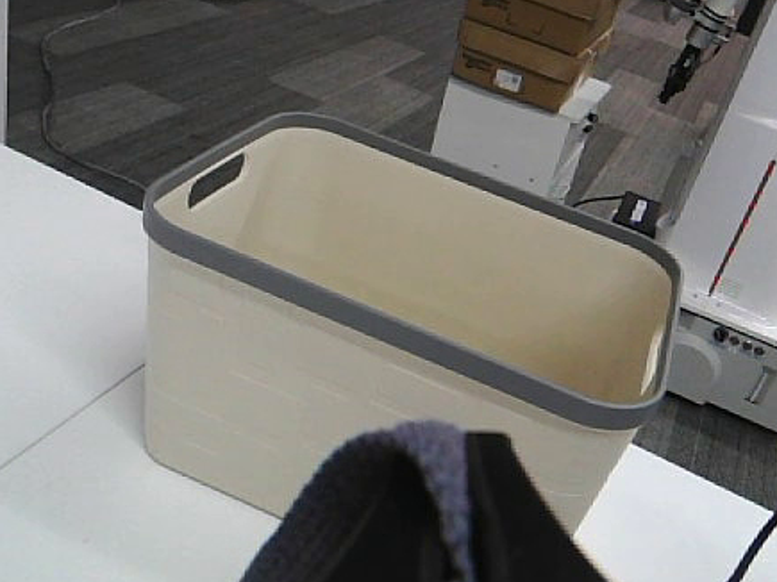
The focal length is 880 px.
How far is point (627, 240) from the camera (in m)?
0.721
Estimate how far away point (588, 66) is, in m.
2.185
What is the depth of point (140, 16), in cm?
363.7
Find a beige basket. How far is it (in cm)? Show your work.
Location: (384, 361)
Endpoints: (147, 305), (673, 336)
Apparent size = √((673 − 147)² + (336 − 305)²) = 527 px
True size ≈ 35.9 cm
Distance from the camera = focal length × true size / apparent size = 880 × 35.9 / 527 = 59.9 cm
